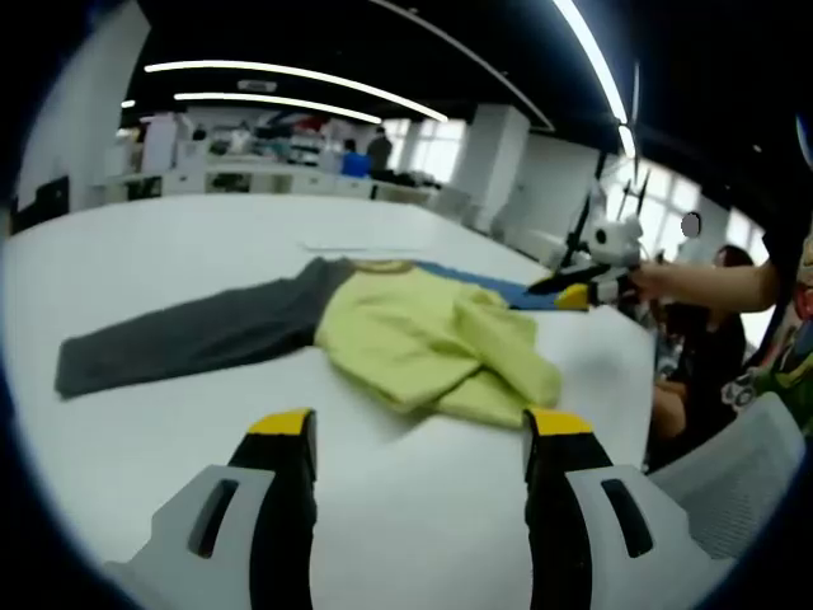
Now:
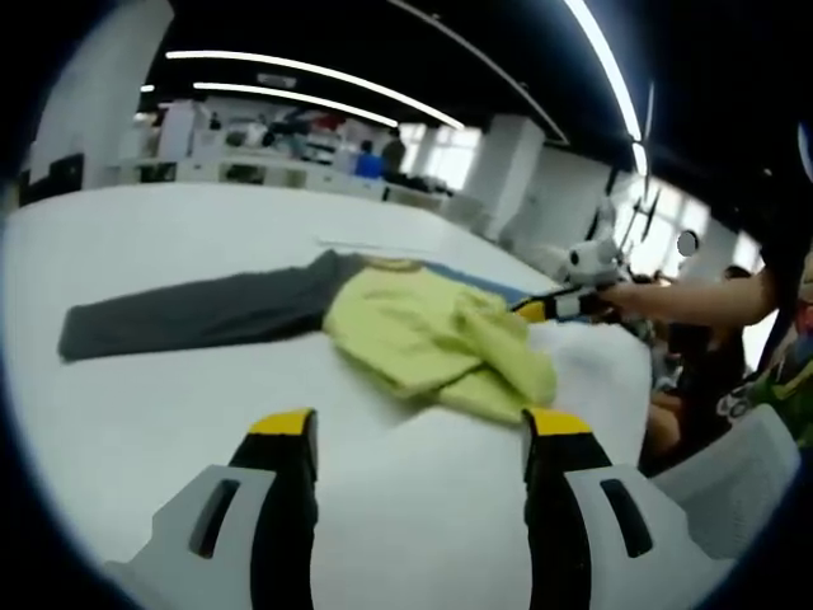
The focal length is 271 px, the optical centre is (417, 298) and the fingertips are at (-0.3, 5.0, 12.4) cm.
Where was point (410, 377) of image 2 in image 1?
[408, 387]
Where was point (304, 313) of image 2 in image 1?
[295, 328]
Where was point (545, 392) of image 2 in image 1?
[548, 391]
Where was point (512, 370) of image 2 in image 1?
[512, 370]
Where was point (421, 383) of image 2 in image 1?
[419, 393]
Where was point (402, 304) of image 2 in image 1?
[395, 309]
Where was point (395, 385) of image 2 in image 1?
[393, 399]
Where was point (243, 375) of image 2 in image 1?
[237, 399]
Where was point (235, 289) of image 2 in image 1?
[224, 306]
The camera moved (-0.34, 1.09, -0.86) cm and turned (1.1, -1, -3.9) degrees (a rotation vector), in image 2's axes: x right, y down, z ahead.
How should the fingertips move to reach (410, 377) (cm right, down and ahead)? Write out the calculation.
Match in image 1: (408, 387)
Lens distortion: too large to triangulate
Estimated depth ≈ 21.6 cm
Right of the camera ≈ -0.6 cm
Down from the camera ≈ 6.5 cm
From the fingertips = (right, down, depth) − fingertips = (-0.6, 6.5, 21.6) − (-0.3, 5.0, 12.4) = (-0.3, 1.5, 9.2) cm
Would the fingertips close on that exact spot? no
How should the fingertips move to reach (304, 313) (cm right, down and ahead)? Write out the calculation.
Match in image 1: (295, 328)
Lens distortion: too large to triangulate
Estimated depth ≈ 25.7 cm
Right of the camera ≈ -11.5 cm
Down from the camera ≈ 1.5 cm
From the fingertips = (right, down, depth) − fingertips = (-11.5, 1.5, 25.7) − (-0.3, 5.0, 12.4) = (-11.2, -3.5, 13.3) cm
Would the fingertips close on that exact spot? no
